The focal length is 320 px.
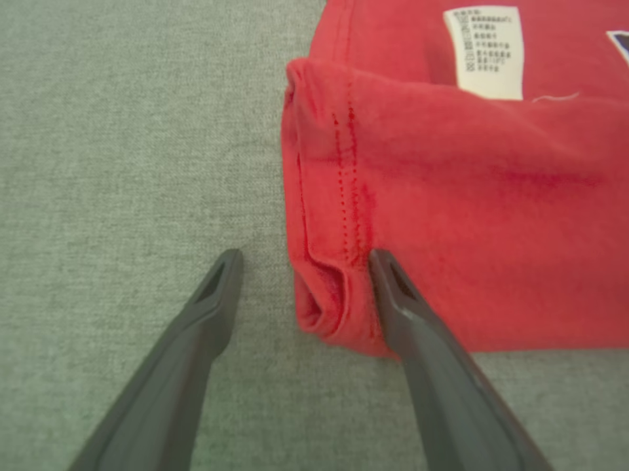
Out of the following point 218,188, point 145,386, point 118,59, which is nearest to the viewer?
point 145,386

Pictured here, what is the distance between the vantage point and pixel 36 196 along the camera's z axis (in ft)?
0.333

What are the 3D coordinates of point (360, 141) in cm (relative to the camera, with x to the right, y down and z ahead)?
(1.6, -3.2, 11.0)

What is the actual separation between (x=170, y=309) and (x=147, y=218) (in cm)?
3.2

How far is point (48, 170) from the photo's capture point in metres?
0.106

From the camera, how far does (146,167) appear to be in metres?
0.107

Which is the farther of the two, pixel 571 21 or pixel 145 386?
pixel 571 21

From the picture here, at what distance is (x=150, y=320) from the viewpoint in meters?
0.089

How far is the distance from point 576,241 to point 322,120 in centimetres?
9.3

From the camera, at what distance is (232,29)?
0.138 m

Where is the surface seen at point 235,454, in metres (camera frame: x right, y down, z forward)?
(-0.021, 0.058, 0.079)

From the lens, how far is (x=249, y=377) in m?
0.085

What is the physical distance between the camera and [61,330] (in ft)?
0.283

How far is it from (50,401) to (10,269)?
0.147 feet

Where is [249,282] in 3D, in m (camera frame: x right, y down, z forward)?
(-0.020, 0.014, 0.094)

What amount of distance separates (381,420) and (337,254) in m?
0.048

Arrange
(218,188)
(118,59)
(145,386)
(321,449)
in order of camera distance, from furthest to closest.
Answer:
(118,59), (218,188), (321,449), (145,386)

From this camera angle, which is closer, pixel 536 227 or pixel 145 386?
pixel 145 386

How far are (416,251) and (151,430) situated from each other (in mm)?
85

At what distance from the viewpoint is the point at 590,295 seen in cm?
9.9

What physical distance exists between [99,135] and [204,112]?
0.131 ft

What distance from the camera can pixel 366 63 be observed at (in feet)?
0.419

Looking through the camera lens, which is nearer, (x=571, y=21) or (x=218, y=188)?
(x=218, y=188)
